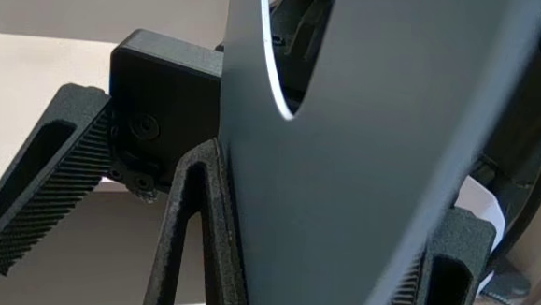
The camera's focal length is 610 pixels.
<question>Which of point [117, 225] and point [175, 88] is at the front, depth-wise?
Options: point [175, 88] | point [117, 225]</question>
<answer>point [175, 88]</answer>
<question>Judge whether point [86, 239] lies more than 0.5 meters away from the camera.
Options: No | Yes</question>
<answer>Yes</answer>
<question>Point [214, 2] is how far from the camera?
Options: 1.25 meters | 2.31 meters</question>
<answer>1.25 meters</answer>
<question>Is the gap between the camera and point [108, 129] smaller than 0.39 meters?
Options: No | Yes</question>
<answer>Yes</answer>
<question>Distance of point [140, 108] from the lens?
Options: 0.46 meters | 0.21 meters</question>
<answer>0.21 meters</answer>
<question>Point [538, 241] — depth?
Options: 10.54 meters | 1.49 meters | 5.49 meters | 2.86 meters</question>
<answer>1.49 meters</answer>
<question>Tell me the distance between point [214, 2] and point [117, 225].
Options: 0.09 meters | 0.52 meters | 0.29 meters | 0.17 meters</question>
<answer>0.52 meters</answer>
